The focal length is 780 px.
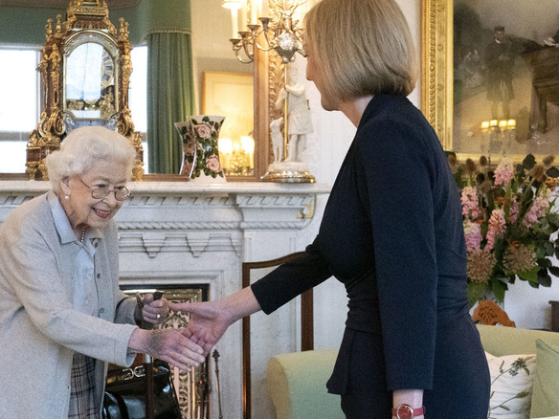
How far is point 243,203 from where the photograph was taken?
4.03 meters

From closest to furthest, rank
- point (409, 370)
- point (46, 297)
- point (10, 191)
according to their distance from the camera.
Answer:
1. point (409, 370)
2. point (46, 297)
3. point (10, 191)

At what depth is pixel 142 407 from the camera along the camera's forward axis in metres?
2.64

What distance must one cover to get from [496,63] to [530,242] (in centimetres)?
122

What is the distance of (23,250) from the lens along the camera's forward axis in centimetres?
210

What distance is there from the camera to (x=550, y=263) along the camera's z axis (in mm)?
4194

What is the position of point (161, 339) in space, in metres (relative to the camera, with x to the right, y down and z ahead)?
(-0.31, 0.33, 2.01)

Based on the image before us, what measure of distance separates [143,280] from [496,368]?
1869 millimetres

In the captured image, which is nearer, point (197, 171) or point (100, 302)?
point (100, 302)

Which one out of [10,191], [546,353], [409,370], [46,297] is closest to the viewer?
[409,370]

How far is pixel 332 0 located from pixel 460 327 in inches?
27.8

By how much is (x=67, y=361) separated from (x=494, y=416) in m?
1.68

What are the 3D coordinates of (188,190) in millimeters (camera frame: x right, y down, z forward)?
(-449, -92, 3835)

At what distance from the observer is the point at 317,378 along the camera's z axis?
3.41 meters

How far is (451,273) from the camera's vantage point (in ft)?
4.99

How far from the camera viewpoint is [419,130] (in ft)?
4.85

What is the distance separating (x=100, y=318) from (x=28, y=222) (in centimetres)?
35

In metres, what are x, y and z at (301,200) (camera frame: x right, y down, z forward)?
(0.12, -0.05, 4.12)

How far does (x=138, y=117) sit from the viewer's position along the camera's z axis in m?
4.04

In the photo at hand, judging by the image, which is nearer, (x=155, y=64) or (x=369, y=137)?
(x=369, y=137)

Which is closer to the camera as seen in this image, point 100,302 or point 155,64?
point 100,302

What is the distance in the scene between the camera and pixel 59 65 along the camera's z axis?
3.87m

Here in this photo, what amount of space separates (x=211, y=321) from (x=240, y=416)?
214cm
